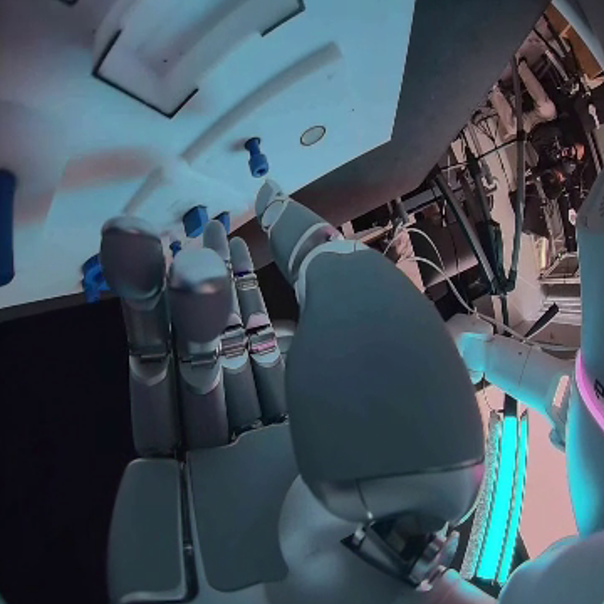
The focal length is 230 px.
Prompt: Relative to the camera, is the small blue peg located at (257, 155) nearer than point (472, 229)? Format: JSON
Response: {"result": true}

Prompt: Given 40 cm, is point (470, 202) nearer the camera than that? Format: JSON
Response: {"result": false}

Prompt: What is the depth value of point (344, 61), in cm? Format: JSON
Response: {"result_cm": 10.6}

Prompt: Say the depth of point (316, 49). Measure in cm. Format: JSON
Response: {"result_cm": 9.2}

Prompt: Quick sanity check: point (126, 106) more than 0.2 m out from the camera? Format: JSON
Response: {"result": false}

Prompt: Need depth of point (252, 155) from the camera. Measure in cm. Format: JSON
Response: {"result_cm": 13.9}

